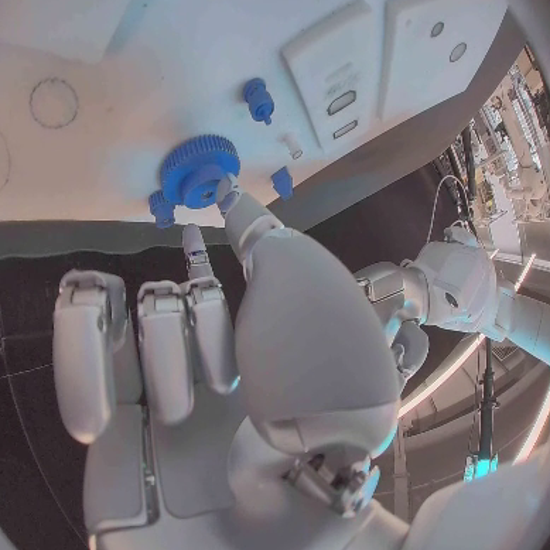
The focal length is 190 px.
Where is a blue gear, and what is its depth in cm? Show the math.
Location: (191, 173)
Edges: (171, 203), (224, 138)
Size in pixels = sqrt((224 - 171)^2 + (203 - 138)^2) = 84 px
Actual size: about 5.3 cm
Depth = focal length * actual size / size in pixels = 190 * 5.3 / 84 = 12.0 cm
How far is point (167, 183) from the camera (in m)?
0.115
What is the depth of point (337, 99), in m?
0.105
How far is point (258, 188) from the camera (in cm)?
21.3
